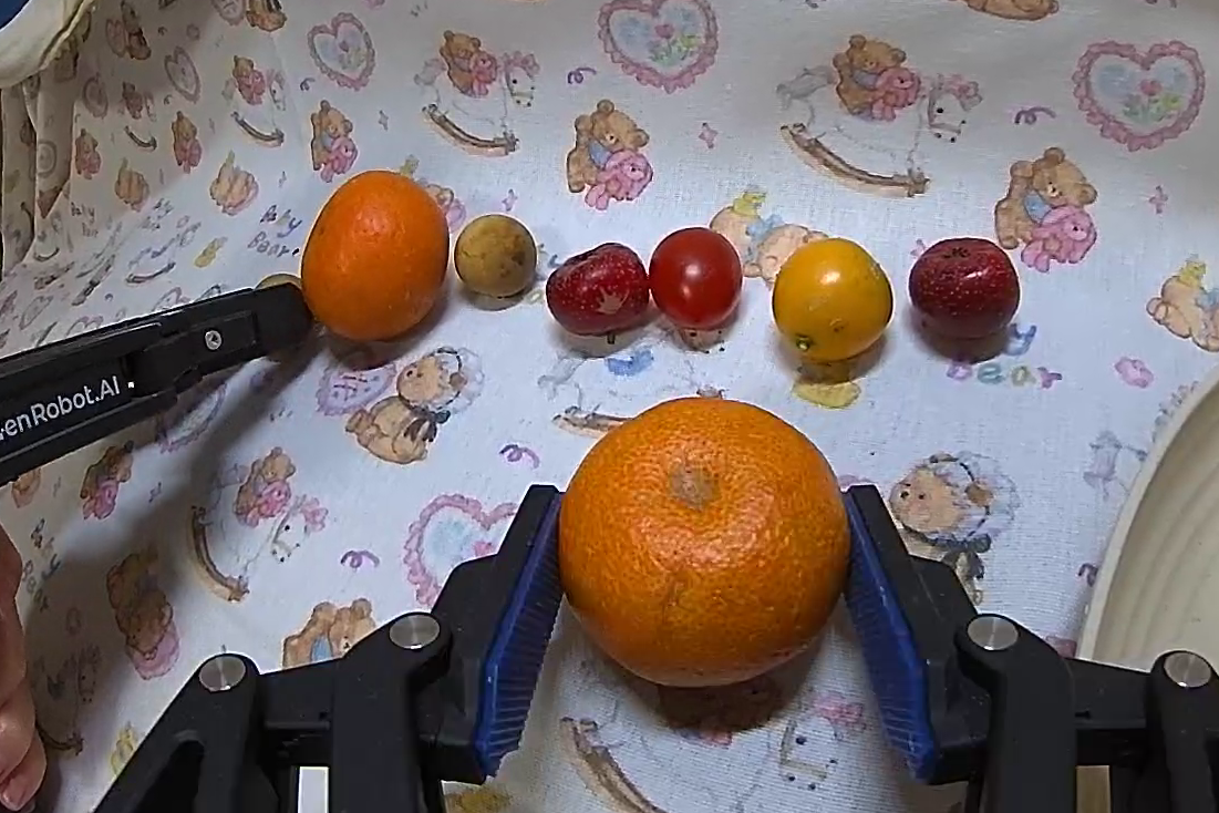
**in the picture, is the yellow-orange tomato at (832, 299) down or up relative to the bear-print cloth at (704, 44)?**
down

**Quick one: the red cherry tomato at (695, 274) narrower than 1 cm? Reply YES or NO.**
NO.

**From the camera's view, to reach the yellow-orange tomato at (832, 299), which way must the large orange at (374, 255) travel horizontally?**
right

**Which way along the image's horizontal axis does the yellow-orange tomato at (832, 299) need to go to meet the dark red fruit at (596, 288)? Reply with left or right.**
left

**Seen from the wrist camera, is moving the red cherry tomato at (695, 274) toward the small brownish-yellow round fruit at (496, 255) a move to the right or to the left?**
left

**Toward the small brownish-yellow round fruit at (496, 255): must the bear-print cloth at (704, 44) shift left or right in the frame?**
left

